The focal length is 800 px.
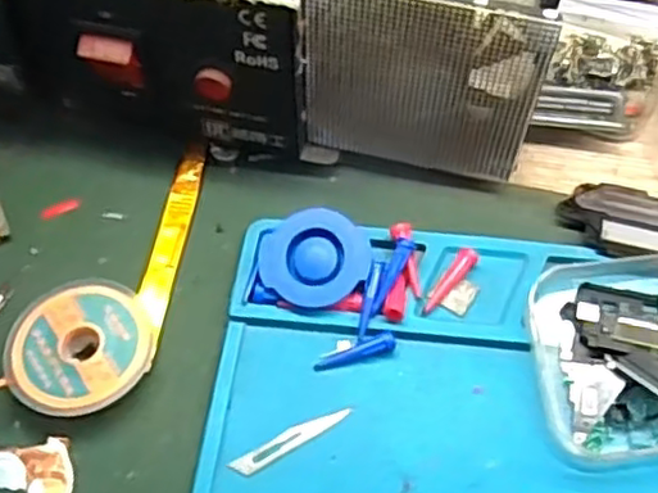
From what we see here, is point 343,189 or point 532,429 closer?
point 532,429

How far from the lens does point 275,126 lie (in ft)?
0.960

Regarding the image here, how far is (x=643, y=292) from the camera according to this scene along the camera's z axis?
26.8 centimetres

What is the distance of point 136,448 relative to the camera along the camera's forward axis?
0.258 metres

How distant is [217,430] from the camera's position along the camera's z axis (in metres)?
0.258

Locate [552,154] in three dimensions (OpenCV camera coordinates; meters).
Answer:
(0.092, -0.038, 0.320)

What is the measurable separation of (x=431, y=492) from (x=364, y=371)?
43 millimetres

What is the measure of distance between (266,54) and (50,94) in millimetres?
95

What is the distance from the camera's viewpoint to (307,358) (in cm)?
27.0

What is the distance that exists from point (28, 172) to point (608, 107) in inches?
8.92

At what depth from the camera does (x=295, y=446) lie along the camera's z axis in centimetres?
25.5

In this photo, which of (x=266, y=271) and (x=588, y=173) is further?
(x=588, y=173)

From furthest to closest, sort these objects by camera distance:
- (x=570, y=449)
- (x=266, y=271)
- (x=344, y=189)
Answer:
(x=344, y=189)
(x=266, y=271)
(x=570, y=449)

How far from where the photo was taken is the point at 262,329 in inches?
10.82

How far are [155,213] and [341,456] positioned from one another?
11.7cm

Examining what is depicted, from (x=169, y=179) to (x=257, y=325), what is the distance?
74 mm

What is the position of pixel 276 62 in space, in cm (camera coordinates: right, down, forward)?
(-1.7, -6.1, 26.2)

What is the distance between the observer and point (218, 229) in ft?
0.985

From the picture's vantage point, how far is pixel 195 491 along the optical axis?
0.813 ft

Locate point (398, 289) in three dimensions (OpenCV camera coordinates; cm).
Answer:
(2.4, 1.5, 27.4)

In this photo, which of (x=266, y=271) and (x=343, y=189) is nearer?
(x=266, y=271)

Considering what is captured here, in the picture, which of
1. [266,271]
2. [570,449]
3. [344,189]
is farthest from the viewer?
[344,189]

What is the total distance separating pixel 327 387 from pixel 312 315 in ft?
0.081
